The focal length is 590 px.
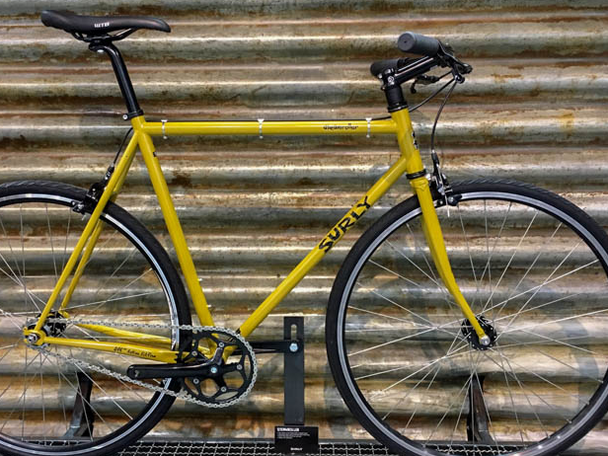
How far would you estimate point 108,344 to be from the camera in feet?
7.36

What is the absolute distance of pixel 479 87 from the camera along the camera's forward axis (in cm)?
251

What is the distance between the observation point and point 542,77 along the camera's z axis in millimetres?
2510

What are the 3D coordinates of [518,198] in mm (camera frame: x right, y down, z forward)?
(782, -105, 2191)

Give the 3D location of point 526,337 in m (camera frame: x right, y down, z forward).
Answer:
(0.97, 0.48, 2.60)

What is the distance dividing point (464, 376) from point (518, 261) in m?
0.55

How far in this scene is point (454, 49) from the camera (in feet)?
8.20

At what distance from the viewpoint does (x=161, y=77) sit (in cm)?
252

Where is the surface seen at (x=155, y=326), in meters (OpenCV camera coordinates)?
(-0.56, 0.37, 2.22)

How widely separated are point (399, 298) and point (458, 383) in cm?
46

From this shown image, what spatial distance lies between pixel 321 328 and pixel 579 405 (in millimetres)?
1175

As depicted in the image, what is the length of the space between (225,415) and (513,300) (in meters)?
1.36

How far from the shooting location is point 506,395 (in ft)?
8.54

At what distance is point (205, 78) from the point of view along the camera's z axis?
2.52 metres

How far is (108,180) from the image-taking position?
224 centimetres

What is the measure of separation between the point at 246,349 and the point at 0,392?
1248 mm

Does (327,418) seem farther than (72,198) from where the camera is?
Yes

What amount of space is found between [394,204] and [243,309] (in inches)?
31.6

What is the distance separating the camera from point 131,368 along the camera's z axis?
2216 mm
